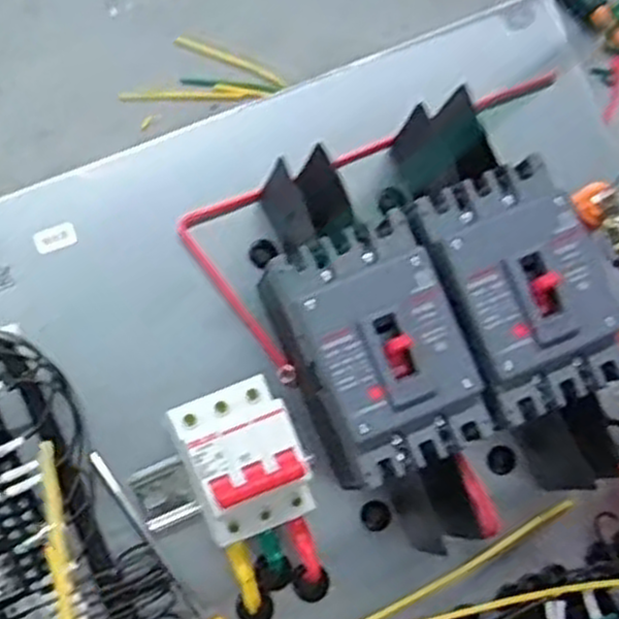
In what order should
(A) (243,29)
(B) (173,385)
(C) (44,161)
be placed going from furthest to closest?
(A) (243,29) → (C) (44,161) → (B) (173,385)

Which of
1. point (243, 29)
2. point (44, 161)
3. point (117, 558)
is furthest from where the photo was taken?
point (243, 29)

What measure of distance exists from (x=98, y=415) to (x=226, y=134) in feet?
0.62

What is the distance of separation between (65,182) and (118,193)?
3.1 centimetres

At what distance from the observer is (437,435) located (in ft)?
1.42

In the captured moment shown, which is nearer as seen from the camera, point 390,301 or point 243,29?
point 390,301

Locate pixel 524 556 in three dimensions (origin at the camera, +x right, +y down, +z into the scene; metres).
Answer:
(0.130, 0.150, 0.490)

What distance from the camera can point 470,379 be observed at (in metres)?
0.43

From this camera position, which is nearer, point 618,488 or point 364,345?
point 364,345

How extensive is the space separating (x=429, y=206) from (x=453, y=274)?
0.04 meters

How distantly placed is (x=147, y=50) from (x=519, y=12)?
0.26 meters

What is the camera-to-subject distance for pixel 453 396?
0.43 m

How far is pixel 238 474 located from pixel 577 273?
20.8cm

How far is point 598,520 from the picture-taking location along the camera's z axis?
19.30 inches

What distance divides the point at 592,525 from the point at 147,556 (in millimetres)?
266

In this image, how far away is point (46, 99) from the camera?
24.24 inches

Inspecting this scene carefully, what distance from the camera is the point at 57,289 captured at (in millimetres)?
465

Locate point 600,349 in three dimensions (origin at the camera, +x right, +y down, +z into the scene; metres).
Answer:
(0.156, 0.025, 0.469)

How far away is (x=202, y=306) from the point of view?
0.48 meters

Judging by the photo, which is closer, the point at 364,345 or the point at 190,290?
the point at 364,345

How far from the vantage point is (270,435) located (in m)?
0.40

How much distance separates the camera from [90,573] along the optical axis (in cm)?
41.8

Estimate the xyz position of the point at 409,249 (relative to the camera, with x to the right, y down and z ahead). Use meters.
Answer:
(0.050, -0.028, 0.448)
